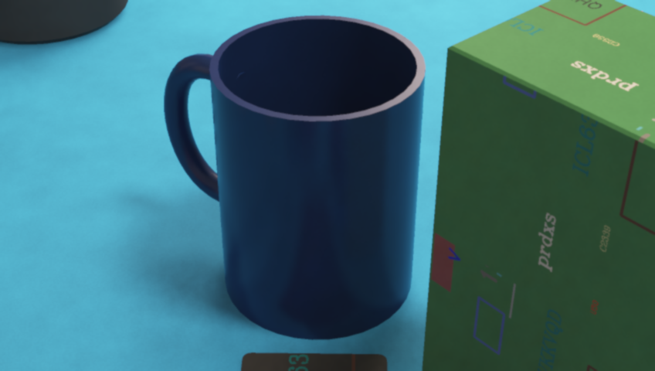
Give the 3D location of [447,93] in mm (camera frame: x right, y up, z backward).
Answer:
(33, 25, -282)

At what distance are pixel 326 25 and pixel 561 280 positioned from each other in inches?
6.32

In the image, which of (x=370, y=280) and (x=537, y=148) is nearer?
(x=537, y=148)

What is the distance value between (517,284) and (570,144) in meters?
0.05

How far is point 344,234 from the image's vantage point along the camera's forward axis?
0.36 meters

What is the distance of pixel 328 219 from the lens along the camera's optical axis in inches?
14.10

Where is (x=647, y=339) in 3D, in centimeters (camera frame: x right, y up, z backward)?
(8.1, -3.9, -26.1)

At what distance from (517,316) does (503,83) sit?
0.07 meters

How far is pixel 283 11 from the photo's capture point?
61.9 centimetres

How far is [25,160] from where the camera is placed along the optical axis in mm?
490

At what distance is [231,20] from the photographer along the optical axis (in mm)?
609

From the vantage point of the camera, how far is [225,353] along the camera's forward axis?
0.39 meters

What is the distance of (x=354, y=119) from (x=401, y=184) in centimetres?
4.1

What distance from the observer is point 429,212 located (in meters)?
0.46

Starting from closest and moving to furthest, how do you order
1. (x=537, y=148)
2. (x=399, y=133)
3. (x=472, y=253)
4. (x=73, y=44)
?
(x=537, y=148) < (x=472, y=253) < (x=399, y=133) < (x=73, y=44)

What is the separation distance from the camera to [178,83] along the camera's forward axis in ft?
1.33

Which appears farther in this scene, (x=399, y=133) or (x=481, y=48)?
(x=399, y=133)

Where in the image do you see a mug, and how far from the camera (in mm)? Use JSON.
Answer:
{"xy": [308, 175], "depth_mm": 347}
